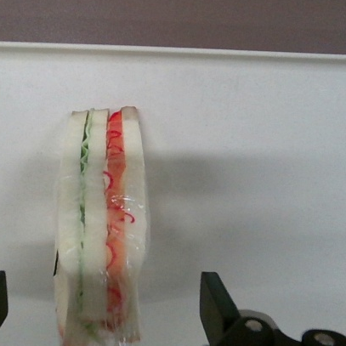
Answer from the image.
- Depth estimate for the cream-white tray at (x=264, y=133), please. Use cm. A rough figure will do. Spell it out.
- Twenty-four centimetres
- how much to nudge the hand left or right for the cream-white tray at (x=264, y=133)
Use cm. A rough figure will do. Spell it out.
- Right: eleven centimetres
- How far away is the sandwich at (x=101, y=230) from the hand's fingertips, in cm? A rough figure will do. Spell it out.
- Two centimetres
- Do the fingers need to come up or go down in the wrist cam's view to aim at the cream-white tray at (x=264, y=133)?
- Up
